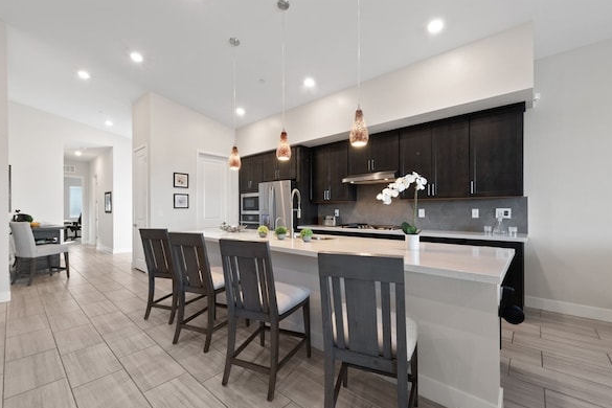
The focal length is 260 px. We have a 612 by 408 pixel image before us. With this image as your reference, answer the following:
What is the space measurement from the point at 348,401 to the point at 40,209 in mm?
8367

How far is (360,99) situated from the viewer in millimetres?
3811

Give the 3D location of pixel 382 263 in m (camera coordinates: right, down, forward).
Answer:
(0.32, 0.25, 1.10)

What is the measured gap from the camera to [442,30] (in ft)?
9.01

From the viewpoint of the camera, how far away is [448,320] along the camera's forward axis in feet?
4.95

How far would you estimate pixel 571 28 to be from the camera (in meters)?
2.69

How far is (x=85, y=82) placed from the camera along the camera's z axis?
190 inches

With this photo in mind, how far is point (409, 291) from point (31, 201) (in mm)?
8617

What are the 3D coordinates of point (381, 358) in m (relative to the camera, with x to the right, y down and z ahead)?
(0.35, 0.71, 1.19)

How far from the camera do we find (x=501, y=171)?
2.99 meters

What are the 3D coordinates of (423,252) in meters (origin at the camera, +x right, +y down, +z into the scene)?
(0.81, 0.34, 1.81)

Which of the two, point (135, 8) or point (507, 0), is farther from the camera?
point (135, 8)

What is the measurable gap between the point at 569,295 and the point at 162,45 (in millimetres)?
5818

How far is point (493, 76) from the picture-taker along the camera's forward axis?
2.75m

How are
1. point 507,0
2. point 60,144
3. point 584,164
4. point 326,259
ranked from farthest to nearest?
point 60,144 > point 584,164 > point 507,0 > point 326,259

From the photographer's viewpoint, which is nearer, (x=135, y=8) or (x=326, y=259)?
(x=326, y=259)

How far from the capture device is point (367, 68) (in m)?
3.46

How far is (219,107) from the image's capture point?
511 centimetres

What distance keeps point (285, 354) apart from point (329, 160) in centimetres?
329

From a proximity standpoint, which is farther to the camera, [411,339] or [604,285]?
[604,285]

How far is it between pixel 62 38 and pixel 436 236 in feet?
18.7

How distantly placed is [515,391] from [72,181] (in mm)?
15705

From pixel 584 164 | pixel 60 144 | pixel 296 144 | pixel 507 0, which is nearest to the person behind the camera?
pixel 507 0
